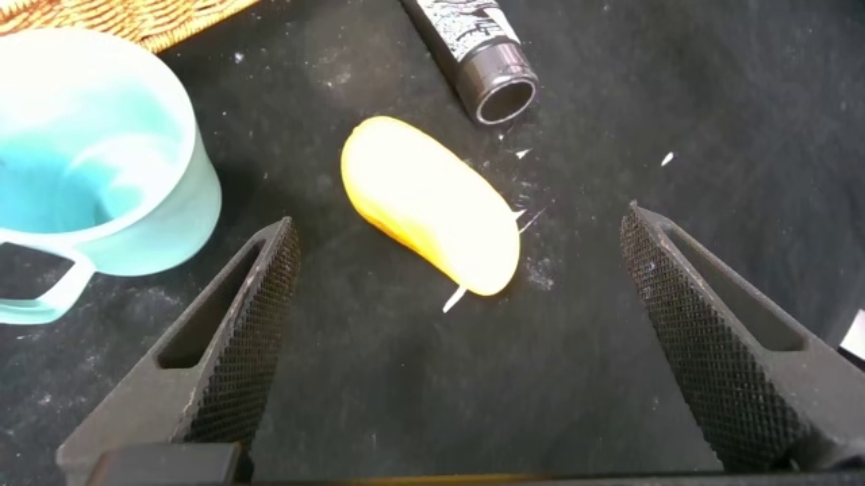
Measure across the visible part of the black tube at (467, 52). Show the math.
Actual size ≈ 5.1 cm
Opposite edges: (441, 68), (511, 27)
Size in pixels = √((511 − 441)² + (68 − 27)²) = 81 px
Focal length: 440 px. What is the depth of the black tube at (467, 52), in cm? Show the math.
Distance = focal length × actual size / size in pixels = 440 × 5.1 / 81 = 27.7 cm
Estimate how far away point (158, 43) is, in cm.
25.2
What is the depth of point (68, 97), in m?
0.175
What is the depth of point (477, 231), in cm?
23.6
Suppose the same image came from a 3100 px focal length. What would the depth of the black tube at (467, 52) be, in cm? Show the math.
Distance = focal length × actual size / size in pixels = 3100 × 5.1 / 81 = 195.2 cm
